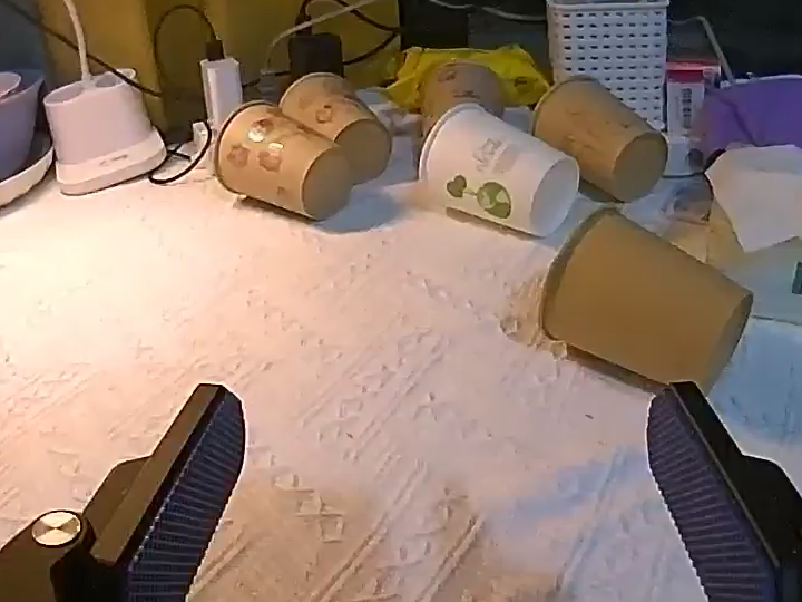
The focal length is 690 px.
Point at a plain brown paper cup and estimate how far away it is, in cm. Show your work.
Location: (632, 301)
Edge pixels: (610, 364), (678, 248)
Size in pixels = sqrt((678 - 610)^2 + (364 - 248)^2) = 134 px
Actual size: about 5.8 cm
Distance = focal length * actual size / size in pixels = 690 * 5.8 / 134 = 29.9 cm
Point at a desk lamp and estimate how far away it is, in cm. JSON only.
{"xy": [99, 125], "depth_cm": 55.8}
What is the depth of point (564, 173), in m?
0.420
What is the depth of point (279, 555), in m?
0.227
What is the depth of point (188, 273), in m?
0.414
